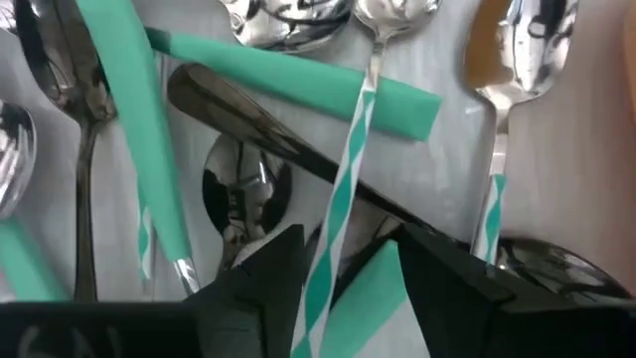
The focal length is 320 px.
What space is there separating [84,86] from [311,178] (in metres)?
0.103

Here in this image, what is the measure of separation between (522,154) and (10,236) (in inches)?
9.02

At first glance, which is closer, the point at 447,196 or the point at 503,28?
the point at 503,28

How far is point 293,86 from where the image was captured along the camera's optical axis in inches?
4.97

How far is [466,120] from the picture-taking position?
131 millimetres

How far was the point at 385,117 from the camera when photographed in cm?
12.5

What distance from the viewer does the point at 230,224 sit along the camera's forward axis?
0.135m

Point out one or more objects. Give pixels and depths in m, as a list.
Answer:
- dark spoon [267, 117]: 0.126 m
- wide green handle [363, 299]: 0.128 m

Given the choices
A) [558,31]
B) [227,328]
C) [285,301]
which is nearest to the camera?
[227,328]

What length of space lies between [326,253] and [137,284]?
102 mm

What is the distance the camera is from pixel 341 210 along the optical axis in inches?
4.31

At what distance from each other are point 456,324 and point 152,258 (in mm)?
130

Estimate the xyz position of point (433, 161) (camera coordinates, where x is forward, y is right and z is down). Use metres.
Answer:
(0.134, 0.048, -0.008)

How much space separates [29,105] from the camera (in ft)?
0.503

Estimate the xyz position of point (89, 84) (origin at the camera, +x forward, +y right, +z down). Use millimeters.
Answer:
(133, -96, -41)

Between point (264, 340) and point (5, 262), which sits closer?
point (264, 340)

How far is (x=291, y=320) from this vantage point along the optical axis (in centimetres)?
8.5

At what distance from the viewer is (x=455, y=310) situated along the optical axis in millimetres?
70
